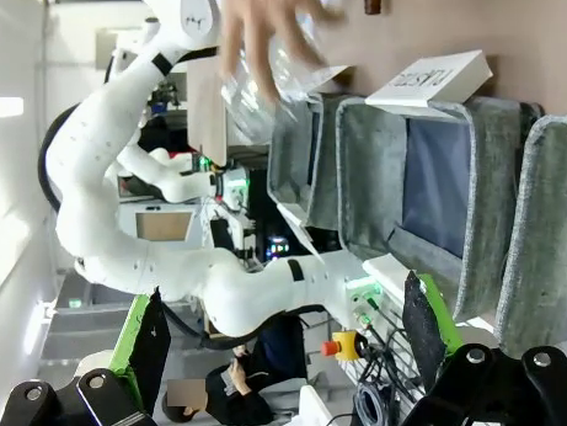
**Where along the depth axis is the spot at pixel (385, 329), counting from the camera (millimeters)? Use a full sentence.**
In this image, the depth of the spot at pixel (385, 329) is roughly 962mm.

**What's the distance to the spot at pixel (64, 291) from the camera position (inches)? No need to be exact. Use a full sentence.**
The camera is separated from the spot at pixel (64, 291) by 209in.

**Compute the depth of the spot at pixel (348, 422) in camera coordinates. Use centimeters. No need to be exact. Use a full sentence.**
The spot at pixel (348, 422) has a depth from the camera of 104cm.

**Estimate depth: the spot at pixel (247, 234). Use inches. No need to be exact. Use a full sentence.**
The spot at pixel (247, 234) is at a depth of 84in.

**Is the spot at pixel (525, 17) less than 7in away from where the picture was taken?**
No

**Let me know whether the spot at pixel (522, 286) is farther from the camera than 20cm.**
Yes

